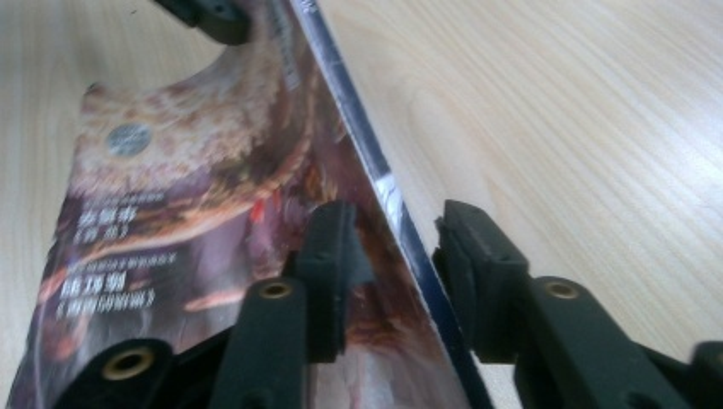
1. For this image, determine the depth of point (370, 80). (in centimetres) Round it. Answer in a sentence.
It's about 22 cm away.
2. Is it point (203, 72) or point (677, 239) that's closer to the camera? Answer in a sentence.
Point (677, 239) is closer.
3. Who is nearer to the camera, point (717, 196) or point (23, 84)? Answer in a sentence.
Point (717, 196) is closer to the camera.
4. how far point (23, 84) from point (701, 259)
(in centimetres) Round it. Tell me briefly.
38 cm or so.
